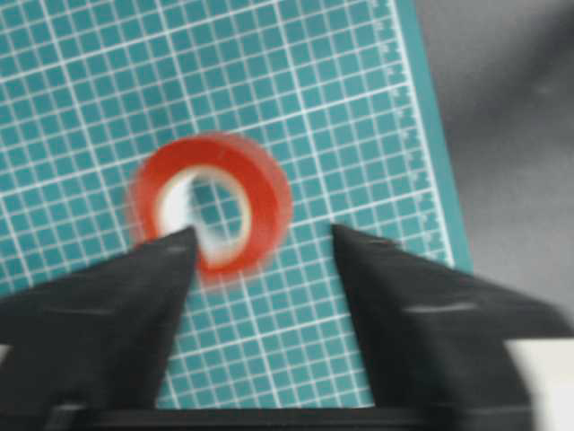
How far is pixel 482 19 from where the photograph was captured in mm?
253

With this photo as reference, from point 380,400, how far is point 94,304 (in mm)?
63

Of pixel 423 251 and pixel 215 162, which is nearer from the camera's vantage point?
pixel 215 162

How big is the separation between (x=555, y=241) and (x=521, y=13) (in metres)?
0.108

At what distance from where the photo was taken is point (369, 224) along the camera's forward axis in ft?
0.887

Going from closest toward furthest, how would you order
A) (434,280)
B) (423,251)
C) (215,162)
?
1. (434,280)
2. (215,162)
3. (423,251)

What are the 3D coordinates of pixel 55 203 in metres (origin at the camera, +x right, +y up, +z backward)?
(-0.106, 0.004, -0.273)

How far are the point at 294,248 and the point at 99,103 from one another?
114 millimetres

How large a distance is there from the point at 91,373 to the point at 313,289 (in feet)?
0.632

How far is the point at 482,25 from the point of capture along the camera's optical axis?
25.4cm

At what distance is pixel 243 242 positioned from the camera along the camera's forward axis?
25.2 centimetres

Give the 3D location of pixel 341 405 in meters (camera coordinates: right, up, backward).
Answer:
(0.033, -0.098, -0.289)

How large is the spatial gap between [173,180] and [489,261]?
0.155 metres

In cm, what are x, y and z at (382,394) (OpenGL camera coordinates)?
(2.3, -3.9, -12.1)

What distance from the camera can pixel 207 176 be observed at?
249 millimetres

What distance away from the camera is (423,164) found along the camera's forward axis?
0.264 meters

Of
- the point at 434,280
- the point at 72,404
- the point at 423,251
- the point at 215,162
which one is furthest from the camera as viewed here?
the point at 423,251

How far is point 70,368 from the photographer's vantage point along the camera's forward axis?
0.089 metres

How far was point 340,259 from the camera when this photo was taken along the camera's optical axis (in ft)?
0.500

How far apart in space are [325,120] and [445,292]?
0.169 metres

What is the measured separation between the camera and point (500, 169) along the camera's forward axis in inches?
10.48

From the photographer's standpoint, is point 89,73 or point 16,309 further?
point 89,73

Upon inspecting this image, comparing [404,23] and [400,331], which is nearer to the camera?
[400,331]
